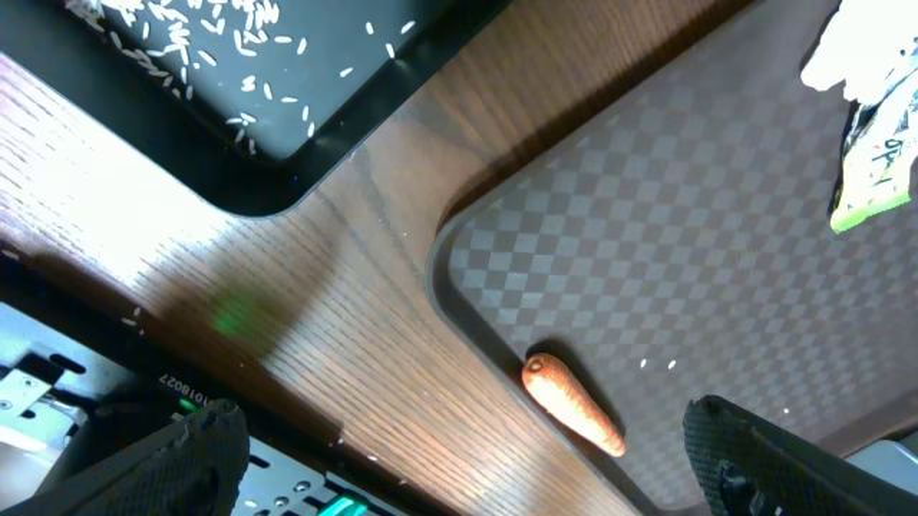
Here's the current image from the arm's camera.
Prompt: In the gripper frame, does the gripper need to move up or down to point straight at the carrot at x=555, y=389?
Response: For pointing at the carrot at x=555, y=389, the required vertical shift in gripper coordinates is down.

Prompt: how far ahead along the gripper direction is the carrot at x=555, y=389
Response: In the gripper's forward direction, the gap from the tips to the carrot at x=555, y=389 measures 15.2 centimetres.

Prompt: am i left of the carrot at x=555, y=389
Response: Yep.

